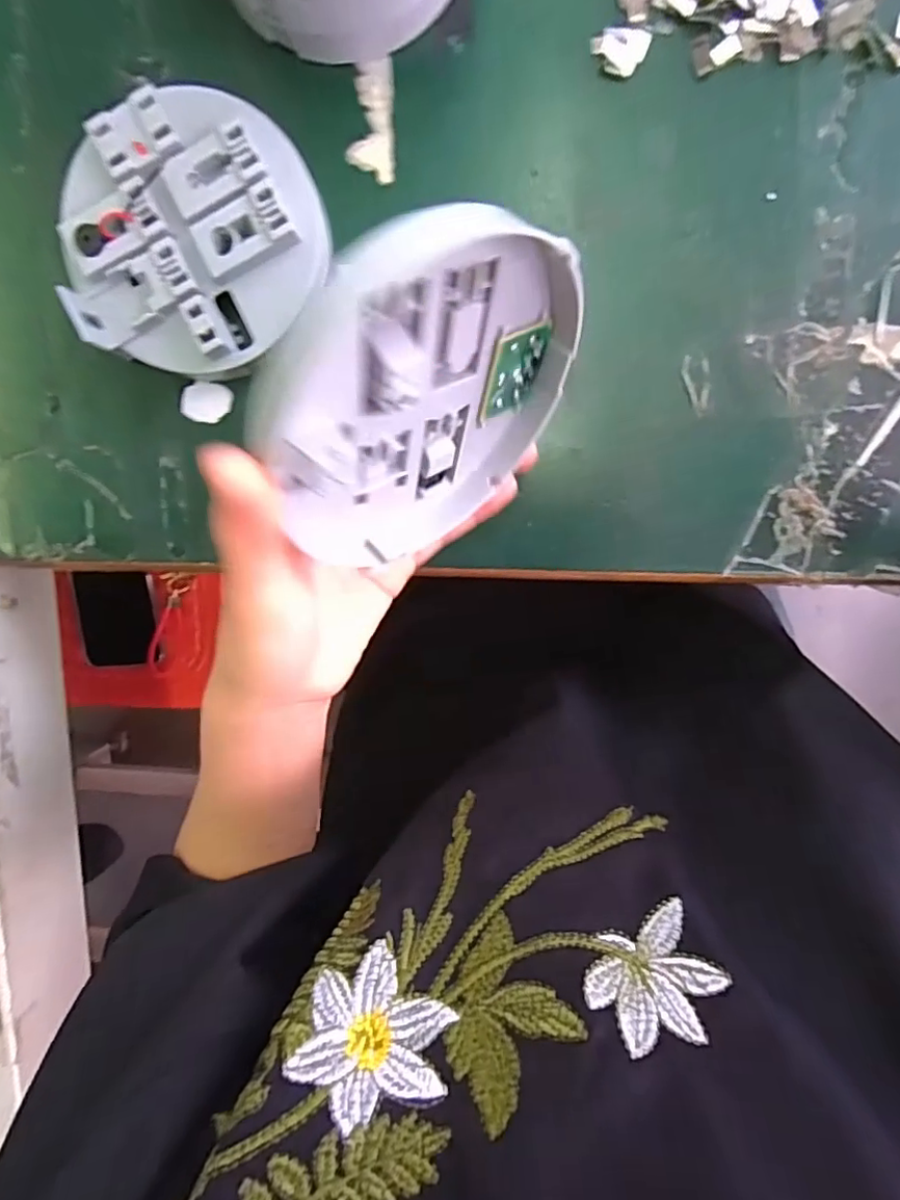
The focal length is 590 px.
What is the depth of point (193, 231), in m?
0.226
